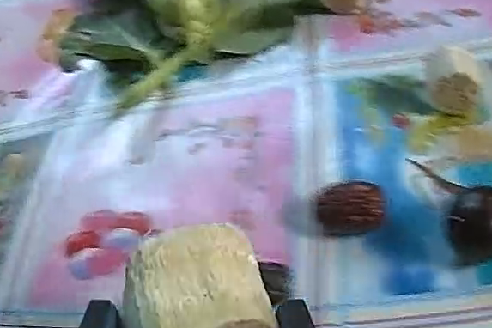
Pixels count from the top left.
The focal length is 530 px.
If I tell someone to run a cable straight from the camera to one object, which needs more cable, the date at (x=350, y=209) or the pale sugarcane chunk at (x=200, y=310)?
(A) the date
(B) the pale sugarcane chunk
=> A
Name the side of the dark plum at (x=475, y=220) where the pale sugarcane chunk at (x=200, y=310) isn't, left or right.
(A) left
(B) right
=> B
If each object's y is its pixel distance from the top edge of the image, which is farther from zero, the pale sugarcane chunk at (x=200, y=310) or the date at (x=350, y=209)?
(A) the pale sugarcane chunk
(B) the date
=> A
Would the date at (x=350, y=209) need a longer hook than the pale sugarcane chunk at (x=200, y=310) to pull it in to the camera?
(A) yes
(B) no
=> A
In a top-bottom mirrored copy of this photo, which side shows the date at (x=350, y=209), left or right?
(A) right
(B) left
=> A
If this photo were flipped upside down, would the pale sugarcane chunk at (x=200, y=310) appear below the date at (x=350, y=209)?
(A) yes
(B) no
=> B
